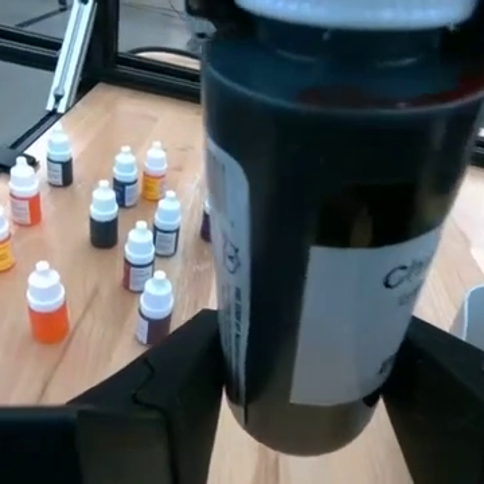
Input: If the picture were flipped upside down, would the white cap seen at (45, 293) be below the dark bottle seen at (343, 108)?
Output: No
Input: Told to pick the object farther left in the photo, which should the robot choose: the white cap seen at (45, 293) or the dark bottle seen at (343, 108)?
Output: The white cap
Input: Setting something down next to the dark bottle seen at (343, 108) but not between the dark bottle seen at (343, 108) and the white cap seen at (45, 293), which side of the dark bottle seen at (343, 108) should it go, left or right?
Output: Right
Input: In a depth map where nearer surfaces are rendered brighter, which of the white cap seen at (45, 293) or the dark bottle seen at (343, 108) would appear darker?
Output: The white cap
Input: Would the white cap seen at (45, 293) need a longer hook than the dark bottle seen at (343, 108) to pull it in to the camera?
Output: Yes
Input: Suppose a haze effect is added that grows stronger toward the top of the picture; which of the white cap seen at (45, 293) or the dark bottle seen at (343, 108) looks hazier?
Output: The dark bottle
